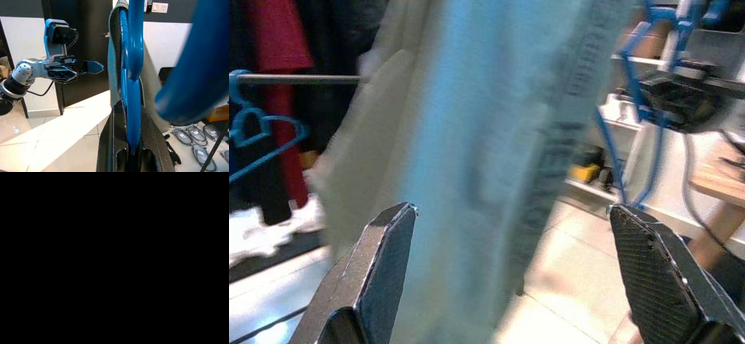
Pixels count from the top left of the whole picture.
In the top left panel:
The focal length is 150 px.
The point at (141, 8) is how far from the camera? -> approximately 7 cm
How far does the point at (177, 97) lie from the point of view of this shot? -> approximately 8 cm
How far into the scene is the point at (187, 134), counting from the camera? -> approximately 125 cm
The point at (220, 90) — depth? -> approximately 6 cm
